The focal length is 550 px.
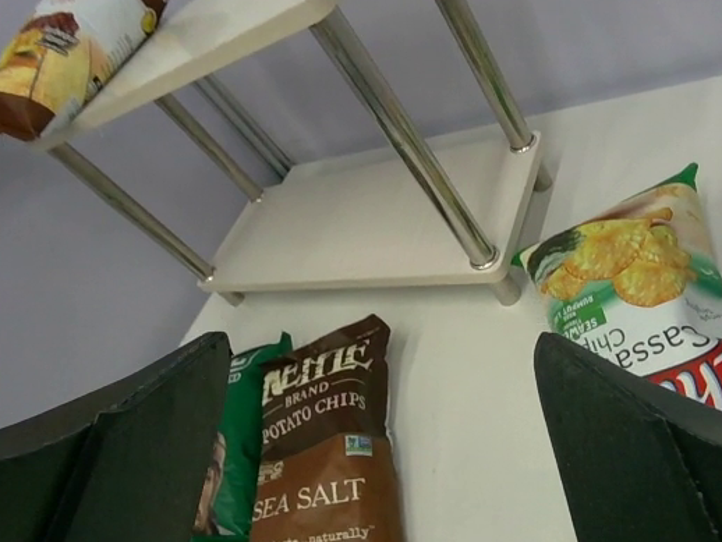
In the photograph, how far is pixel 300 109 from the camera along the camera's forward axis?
93.7 cm

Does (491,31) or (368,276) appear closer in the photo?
(368,276)

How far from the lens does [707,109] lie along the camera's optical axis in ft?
1.822

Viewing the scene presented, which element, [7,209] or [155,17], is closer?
[155,17]

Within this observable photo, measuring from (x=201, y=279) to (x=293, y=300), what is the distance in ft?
0.489

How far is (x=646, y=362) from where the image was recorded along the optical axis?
1.127 ft

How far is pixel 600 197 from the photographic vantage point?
566 mm

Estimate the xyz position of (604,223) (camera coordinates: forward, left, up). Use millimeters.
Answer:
(427, -195, 38)

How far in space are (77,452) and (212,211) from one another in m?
0.933

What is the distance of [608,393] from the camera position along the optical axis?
9.8 centimetres

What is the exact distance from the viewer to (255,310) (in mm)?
809

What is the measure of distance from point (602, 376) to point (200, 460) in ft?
0.302

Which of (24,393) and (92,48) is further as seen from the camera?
(24,393)

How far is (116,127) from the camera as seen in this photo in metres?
0.855

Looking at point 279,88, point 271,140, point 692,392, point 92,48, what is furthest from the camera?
point 271,140

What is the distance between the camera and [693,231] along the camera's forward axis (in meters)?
0.403

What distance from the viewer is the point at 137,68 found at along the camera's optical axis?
539 mm

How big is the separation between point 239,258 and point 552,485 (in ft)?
1.769

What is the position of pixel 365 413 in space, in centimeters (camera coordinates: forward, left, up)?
(50.7, -0.5, -13.2)

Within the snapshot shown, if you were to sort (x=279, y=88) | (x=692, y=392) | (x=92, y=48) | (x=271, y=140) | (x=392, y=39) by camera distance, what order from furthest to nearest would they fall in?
1. (x=271, y=140)
2. (x=279, y=88)
3. (x=392, y=39)
4. (x=92, y=48)
5. (x=692, y=392)

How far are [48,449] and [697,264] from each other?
422 millimetres

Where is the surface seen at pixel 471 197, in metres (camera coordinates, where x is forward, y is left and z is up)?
(0.584, -0.120, 0.080)

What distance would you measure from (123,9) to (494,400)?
22.06 inches
